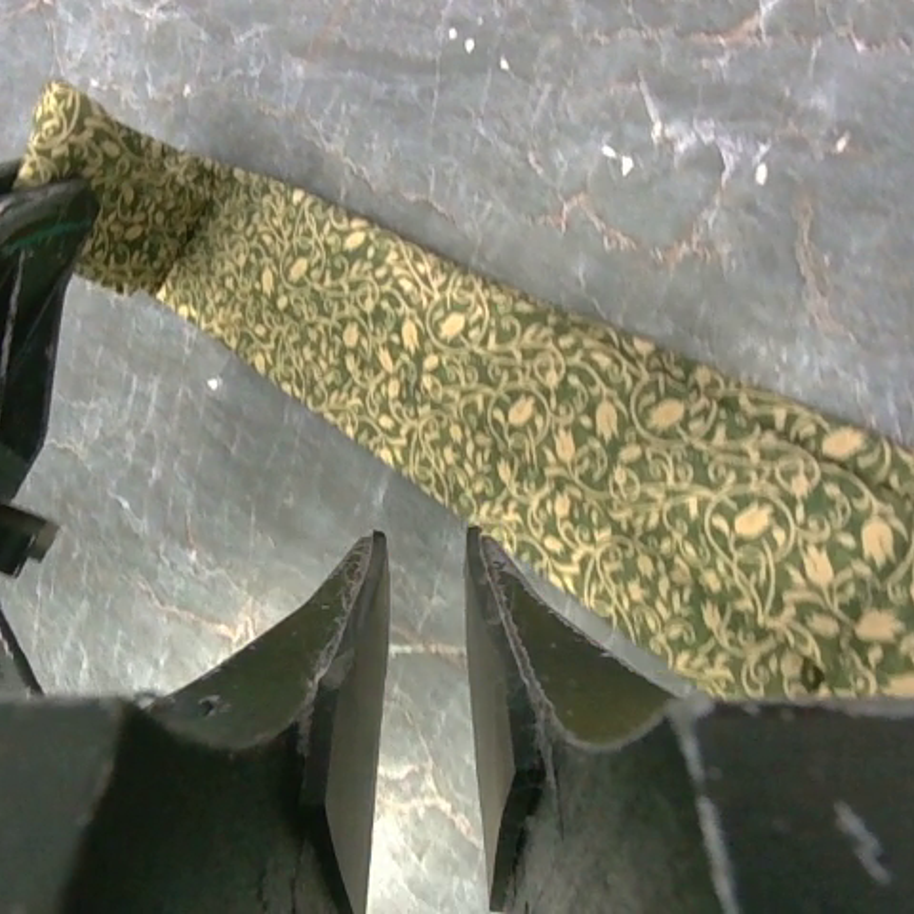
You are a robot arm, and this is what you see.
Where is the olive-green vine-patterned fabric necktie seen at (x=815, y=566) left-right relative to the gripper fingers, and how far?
Looks like 2.9 in right.

